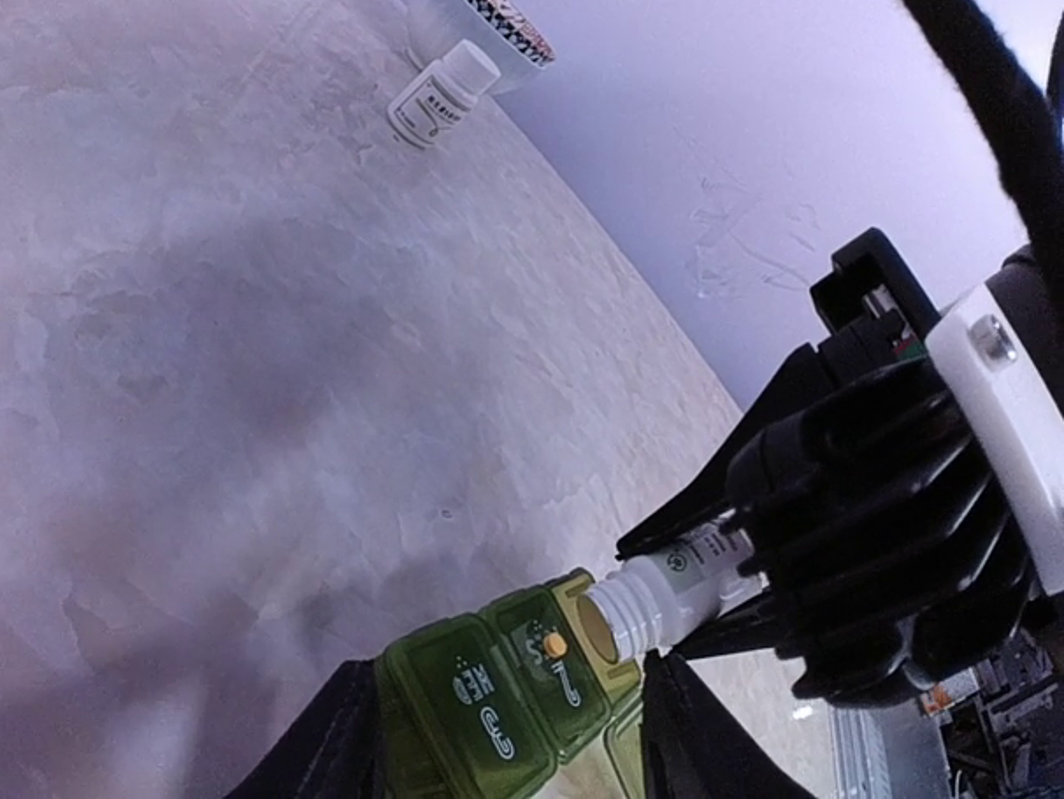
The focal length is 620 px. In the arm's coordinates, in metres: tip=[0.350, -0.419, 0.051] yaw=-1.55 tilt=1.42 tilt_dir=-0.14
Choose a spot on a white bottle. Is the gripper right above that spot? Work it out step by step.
White bottle: pixel (450, 86)
Going straight down, the gripper lands at: (511, 685)
Offset right in the image ≈ -0.039 m
Offset up in the image ≈ 0.284 m
Image right, in the arm's axes = (cos(yaw), sin(yaw)) = (cos(-1.55), sin(-1.55)) = (0.021, -1.000)
Image up, in the arm's axes = (-sin(yaw), cos(yaw)) = (1.000, 0.021)
Move = offset right * image right + offset up * image up = -0.039 * (0.021, -1.000) + 0.284 * (1.000, 0.021) = (0.283, 0.045) m
New position = tip + move = (0.350, -0.419) + (0.283, 0.045) = (0.633, -0.374) m
Length of the move = sqrt(0.283^2 + 0.045^2) = 0.287 m
Lined up (within 0.02 m)? 0.287 >= 0.02, so no
